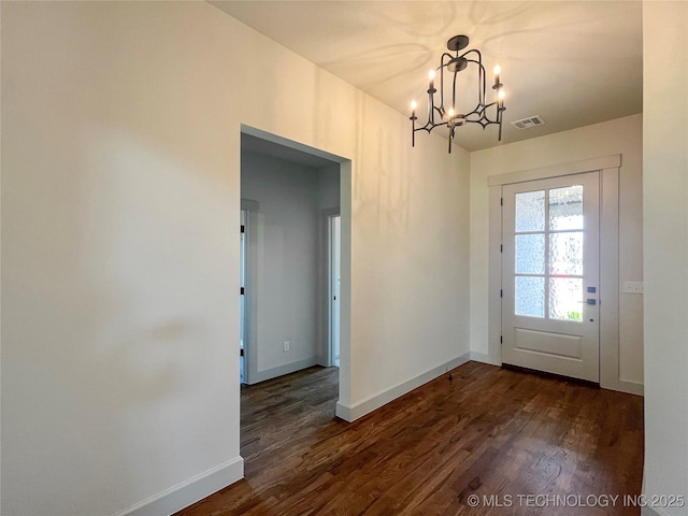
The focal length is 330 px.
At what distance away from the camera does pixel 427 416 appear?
288cm

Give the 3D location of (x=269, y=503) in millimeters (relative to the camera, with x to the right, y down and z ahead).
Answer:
(-422, 1388, 1836)

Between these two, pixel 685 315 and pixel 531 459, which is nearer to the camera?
pixel 685 315

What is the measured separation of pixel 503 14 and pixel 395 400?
316 centimetres

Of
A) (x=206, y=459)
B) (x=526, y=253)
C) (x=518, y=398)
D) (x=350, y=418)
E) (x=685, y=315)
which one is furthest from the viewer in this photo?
(x=526, y=253)

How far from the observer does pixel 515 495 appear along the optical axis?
192cm

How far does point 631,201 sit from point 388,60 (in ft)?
9.73

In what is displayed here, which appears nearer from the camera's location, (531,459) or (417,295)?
(531,459)

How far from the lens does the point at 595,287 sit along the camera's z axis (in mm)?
3574

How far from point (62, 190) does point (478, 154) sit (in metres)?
4.47

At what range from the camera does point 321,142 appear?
2516 mm

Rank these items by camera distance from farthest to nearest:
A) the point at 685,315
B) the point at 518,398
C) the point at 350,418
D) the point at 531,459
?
the point at 518,398, the point at 350,418, the point at 531,459, the point at 685,315

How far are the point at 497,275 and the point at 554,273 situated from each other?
0.65 metres

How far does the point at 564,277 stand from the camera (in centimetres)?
375

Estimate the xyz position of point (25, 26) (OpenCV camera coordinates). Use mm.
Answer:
(-1310, -952, 1336)

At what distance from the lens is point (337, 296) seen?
4.57 metres

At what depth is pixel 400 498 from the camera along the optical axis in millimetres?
1896

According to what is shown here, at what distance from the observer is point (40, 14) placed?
1.37m

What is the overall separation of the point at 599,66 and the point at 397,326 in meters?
2.70

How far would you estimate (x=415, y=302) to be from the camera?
11.6ft

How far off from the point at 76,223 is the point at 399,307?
2649 millimetres

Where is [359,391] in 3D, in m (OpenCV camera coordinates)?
(0.14, 1.18, 2.87)

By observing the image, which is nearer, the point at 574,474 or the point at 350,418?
the point at 574,474
